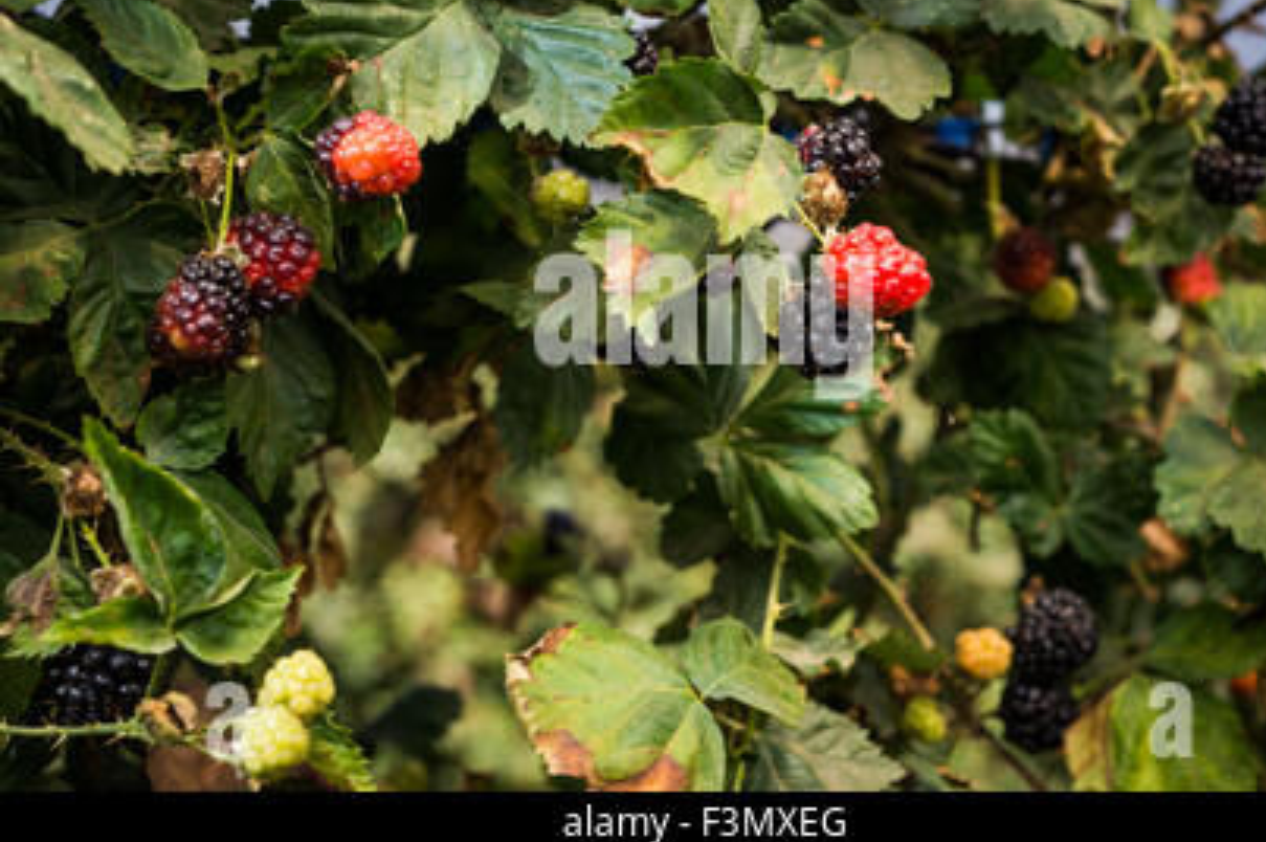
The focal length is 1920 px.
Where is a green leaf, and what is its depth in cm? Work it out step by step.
Pixel: (614, 711)
Opposite edges: (510, 658), (724, 771)
Span in the image = sqrt((724 - 510)**2 + (771 - 658)**2) = 242 px
Real span ~ 5.1 cm
Distance = focal length * real span / span in the image = 1920 * 5.1 / 242 = 40.5 cm
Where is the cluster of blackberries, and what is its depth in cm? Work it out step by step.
Pixel: (234, 293)
Opposite edges: (158, 359), (306, 230)
Span in the image = sqrt((306 - 158)**2 + (359 - 230)**2) = 196 px
Real span ~ 3.9 cm
Distance = focal length * real span / span in the image = 1920 * 3.9 / 196 = 38.2 cm
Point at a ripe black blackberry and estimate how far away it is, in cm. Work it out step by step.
Pixel: (92, 686)
Opposite edges: (36, 699), (149, 670)
Span in the image = sqrt((149 - 36)**2 + (699 - 670)**2) = 117 px
Real span ~ 2.4 cm
Distance = focal length * real span / span in the image = 1920 * 2.4 / 117 = 39.4 cm
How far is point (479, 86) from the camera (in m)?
0.412
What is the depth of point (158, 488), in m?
0.367
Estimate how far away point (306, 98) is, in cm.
41.2
